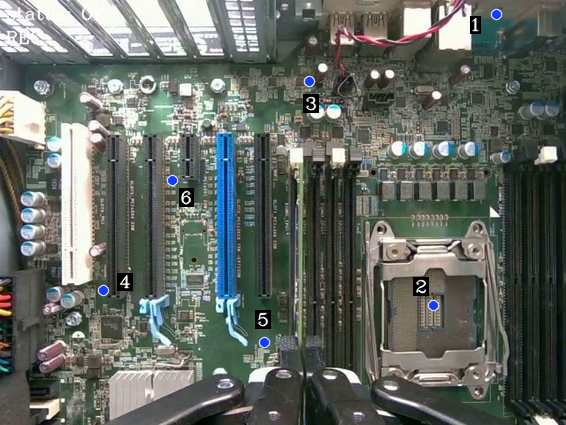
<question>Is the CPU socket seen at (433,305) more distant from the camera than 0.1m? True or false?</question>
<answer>True</answer>
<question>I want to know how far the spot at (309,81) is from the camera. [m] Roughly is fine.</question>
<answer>The spot at (309,81) is at a depth of 0.20m.</answer>
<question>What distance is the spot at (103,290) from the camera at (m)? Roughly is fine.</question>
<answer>The camera is separated from the spot at (103,290) by 0.20m.</answer>
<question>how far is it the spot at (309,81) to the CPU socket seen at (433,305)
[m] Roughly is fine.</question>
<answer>The spot at (309,81) and the CPU socket seen at (433,305) are 0.15m apart.</answer>
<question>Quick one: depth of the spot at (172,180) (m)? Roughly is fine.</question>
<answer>Relative to the camera, the spot at (172,180) sits at a depth of 0.20m.</answer>
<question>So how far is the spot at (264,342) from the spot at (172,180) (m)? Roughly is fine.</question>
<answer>A straight line from the spot at (264,342) to the spot at (172,180) would be 0.11m long.</answer>
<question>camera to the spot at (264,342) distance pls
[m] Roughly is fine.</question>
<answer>The camera's distance to the spot at (264,342) comes out to 0.20m.</answer>
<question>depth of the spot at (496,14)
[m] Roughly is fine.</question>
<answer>Along the camera's viewing axis, the spot at (496,14) is 0.18m out.</answer>
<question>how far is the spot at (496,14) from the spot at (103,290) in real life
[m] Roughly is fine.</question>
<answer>A straight line from the spot at (103,290) to the spot at (496,14) would be 0.26m long.</answer>
